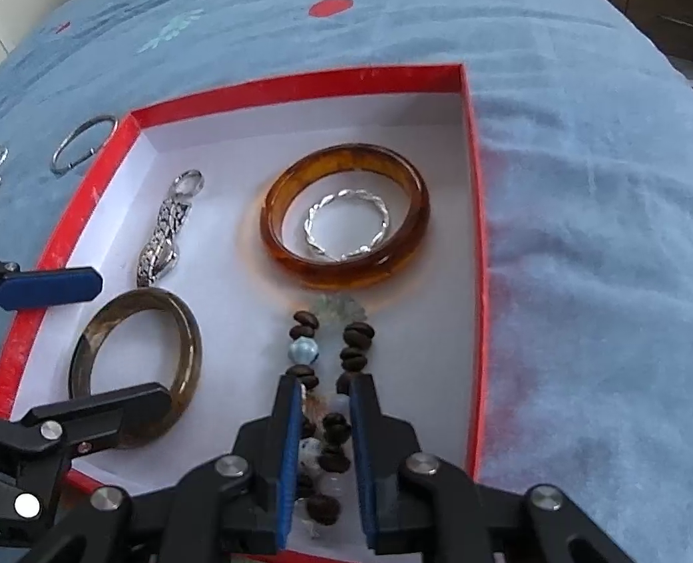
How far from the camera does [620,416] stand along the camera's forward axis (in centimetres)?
11.4

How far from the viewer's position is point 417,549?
66 millimetres

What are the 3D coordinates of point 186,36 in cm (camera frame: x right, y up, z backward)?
(-16.9, 26.4, -35.8)

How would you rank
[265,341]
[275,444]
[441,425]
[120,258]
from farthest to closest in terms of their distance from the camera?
[120,258] > [265,341] > [441,425] > [275,444]

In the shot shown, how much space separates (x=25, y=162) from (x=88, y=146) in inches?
3.88

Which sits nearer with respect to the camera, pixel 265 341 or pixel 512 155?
pixel 265 341

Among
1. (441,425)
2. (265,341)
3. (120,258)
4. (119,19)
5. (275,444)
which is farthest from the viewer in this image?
(119,19)

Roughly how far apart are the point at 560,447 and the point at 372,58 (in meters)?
0.254

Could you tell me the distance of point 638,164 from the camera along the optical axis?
17.0 cm

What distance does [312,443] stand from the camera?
5.03 inches

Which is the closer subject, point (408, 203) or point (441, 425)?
point (441, 425)

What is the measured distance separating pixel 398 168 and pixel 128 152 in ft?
0.555

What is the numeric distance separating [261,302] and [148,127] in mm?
154

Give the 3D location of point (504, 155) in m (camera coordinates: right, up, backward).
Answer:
(0.077, 0.061, -0.182)

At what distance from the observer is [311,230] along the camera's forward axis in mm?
183

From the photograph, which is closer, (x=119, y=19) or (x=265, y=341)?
(x=265, y=341)

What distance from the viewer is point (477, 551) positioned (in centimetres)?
5.4

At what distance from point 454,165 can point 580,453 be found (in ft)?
0.432

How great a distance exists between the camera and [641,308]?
0.132m

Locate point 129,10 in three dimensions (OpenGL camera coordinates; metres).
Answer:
(-0.352, 0.452, -0.496)

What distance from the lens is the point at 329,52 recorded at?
0.878ft

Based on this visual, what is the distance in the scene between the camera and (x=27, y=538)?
0.219ft

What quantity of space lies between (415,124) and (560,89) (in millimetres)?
104
